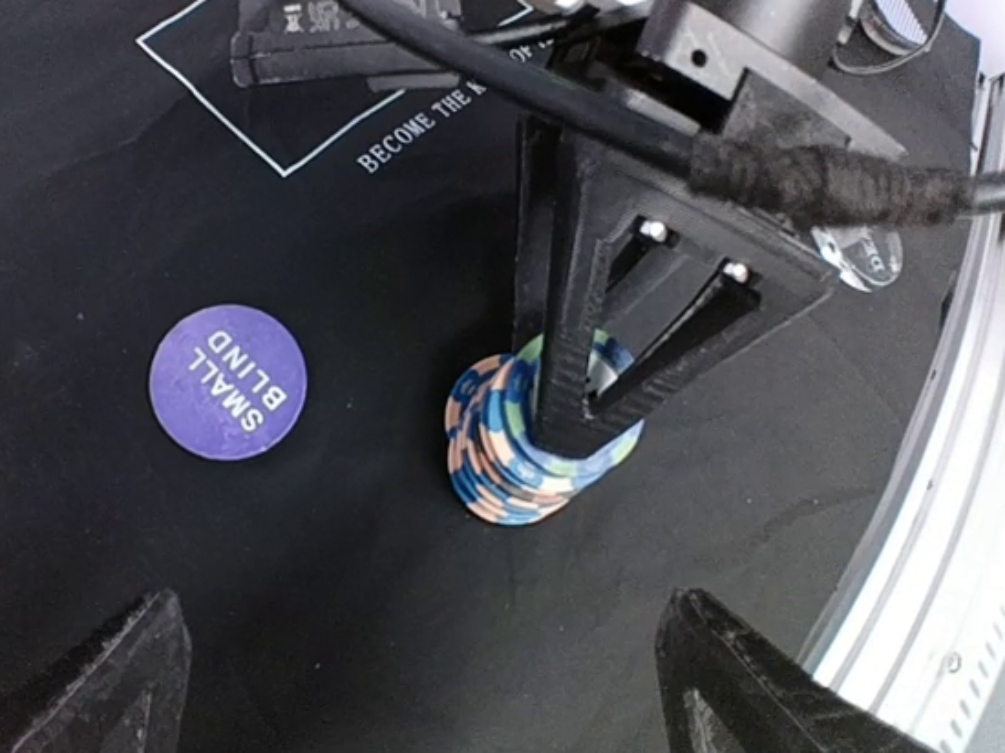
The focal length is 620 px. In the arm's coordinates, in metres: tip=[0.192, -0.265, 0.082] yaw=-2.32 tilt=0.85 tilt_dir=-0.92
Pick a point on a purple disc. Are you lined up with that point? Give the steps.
Purple disc: pixel (227, 386)
Going straight down, the gripper lands at: (373, 601)
Error right in the picture ≈ -0.045 m
Error up in the picture ≈ 0.060 m
Picture right, in the arm's axes = (cos(yaw), sin(yaw)) = (cos(-2.32), sin(-2.32)) = (-0.681, -0.732)
Picture up, in the arm's axes = (-sin(yaw), cos(yaw)) = (0.732, -0.681)
Move = error right × picture right + error up × picture up = -0.045 × (-0.681, -0.732) + 0.060 × (0.732, -0.681) = (0.075, -0.008) m
Goal = tip + move = (0.192, -0.265) + (0.075, -0.008) = (0.267, -0.273) m
Distance to move = √(0.075² + (-0.008)²) = 0.075 m
Lined up (within 0.02 m)? 0.075 ≥ 0.02, so no
